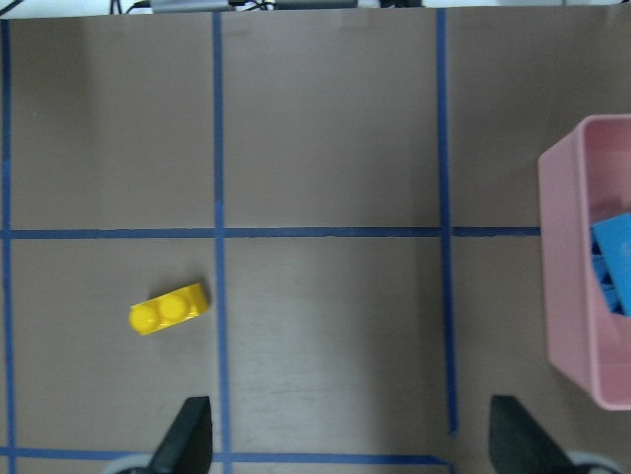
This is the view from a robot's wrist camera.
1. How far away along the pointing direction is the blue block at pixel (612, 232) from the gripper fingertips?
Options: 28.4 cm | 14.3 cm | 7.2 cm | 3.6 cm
28.4 cm
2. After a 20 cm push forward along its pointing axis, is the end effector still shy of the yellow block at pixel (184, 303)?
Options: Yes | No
Yes
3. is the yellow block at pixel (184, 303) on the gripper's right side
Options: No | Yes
No
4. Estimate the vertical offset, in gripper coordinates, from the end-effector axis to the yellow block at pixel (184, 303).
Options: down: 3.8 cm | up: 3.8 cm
down: 3.8 cm
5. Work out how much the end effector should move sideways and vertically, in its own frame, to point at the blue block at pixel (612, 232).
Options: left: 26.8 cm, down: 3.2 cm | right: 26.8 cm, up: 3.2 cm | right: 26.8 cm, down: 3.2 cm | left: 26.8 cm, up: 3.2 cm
right: 26.8 cm, up: 3.2 cm
